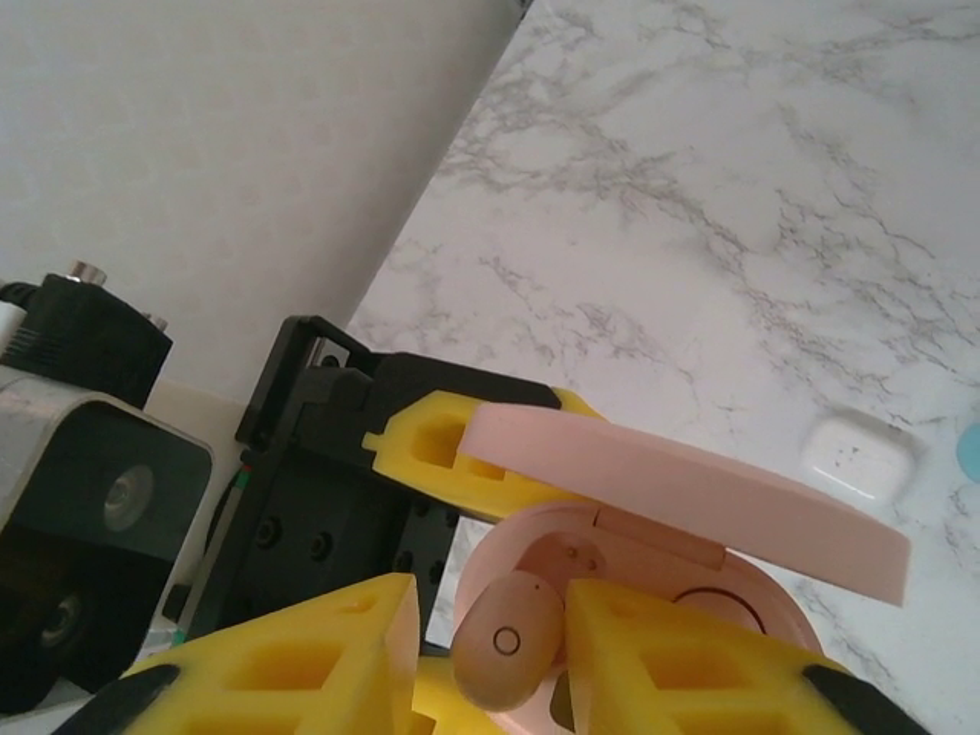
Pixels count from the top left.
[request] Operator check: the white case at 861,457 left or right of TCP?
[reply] Right
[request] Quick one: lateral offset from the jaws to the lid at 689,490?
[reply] Right: 0.9 inches
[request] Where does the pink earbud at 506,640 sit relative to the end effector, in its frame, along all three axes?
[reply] Right: 0.0 inches; down: 0.0 inches; back: 0.3 inches
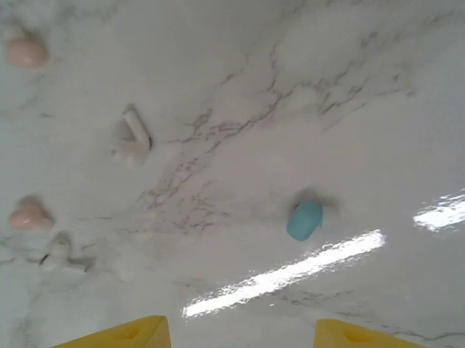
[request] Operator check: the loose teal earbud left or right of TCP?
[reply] Right
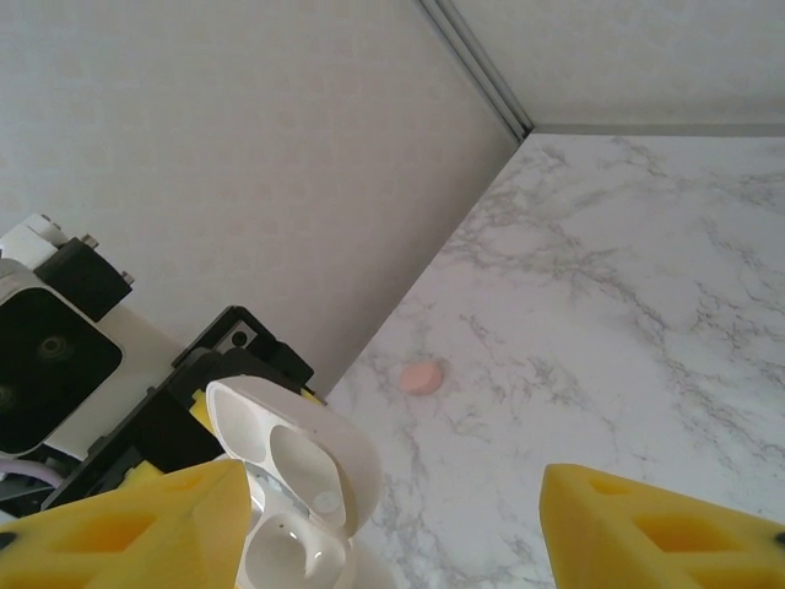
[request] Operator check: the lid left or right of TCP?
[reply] Left
